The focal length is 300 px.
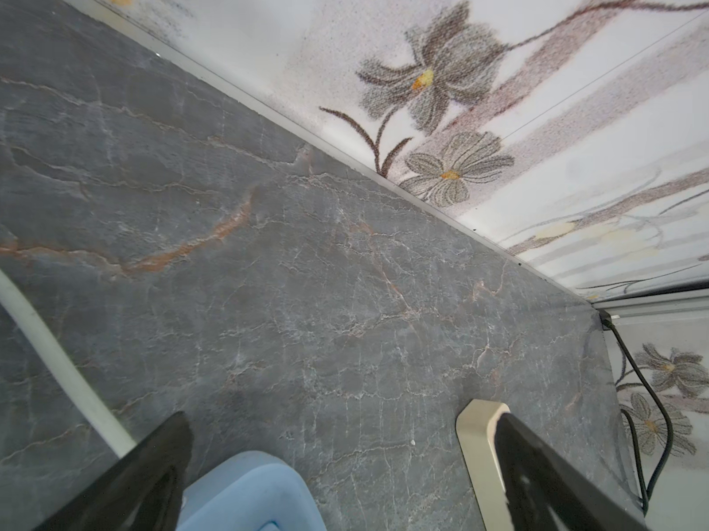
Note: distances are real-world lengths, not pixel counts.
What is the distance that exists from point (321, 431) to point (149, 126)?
0.187m

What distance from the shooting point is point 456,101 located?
23.4 cm

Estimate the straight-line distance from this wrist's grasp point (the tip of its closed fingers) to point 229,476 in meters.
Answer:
0.064

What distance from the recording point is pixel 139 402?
12.6cm

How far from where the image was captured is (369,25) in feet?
0.606

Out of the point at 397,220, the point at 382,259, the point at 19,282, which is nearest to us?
the point at 19,282

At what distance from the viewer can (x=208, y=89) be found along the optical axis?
179mm

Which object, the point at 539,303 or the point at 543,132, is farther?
the point at 539,303

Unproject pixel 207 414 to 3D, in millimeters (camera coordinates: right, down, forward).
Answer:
(-71, 68, 142)

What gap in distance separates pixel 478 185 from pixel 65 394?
349 millimetres

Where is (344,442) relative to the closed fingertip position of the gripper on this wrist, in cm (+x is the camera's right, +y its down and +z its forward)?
(-0.4, 5.4, 9.1)

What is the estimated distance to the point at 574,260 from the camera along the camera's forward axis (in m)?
0.484

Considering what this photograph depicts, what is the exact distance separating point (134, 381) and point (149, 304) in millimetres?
32

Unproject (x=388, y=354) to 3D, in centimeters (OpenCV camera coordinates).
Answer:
(2.6, 6.3, 22.8)

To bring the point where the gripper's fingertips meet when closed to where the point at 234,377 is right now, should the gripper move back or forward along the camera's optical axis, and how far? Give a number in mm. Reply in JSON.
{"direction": "forward", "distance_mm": 58}

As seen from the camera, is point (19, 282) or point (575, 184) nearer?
point (19, 282)

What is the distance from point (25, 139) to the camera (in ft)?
0.395

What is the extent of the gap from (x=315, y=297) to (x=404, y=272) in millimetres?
96

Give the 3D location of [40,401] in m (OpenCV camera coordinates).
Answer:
(-0.118, 0.048, 0.108)

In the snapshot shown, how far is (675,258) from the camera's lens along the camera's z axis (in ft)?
1.578

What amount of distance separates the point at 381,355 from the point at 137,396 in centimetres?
15.0

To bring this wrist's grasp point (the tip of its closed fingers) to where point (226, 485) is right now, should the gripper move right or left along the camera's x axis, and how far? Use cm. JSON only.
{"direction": "left", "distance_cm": 4.8}

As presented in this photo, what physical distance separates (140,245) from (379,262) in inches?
6.39

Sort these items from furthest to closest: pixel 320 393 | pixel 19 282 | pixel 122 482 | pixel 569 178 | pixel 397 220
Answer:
pixel 569 178, pixel 397 220, pixel 320 393, pixel 19 282, pixel 122 482

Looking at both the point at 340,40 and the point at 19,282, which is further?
the point at 340,40

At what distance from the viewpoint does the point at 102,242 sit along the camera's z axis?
130 mm

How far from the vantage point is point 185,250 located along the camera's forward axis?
0.151 meters
